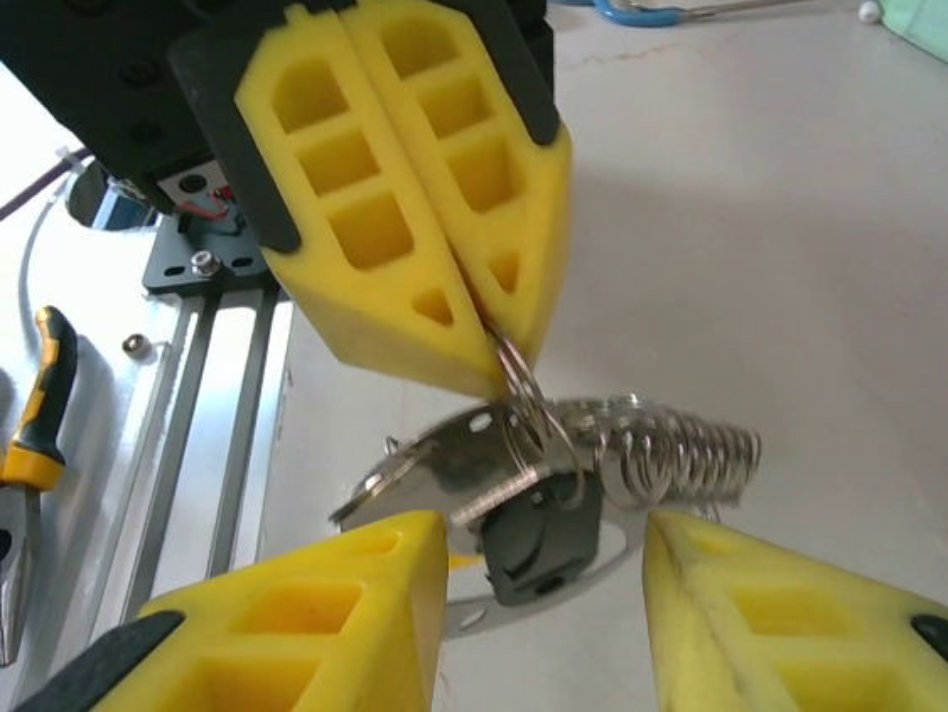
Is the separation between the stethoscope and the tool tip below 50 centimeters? Yes
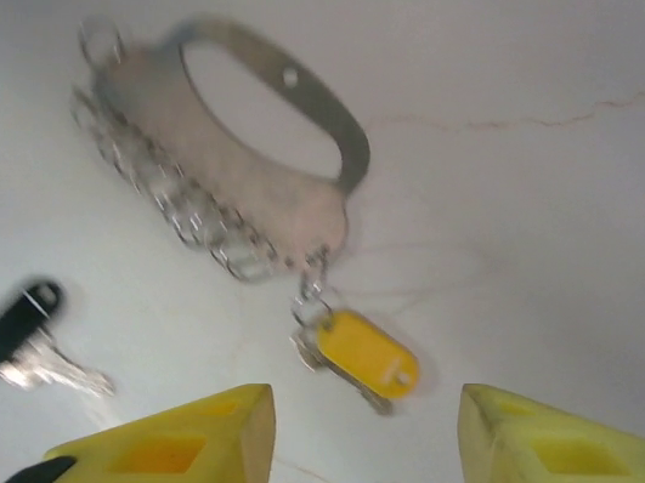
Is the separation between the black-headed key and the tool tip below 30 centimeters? Yes
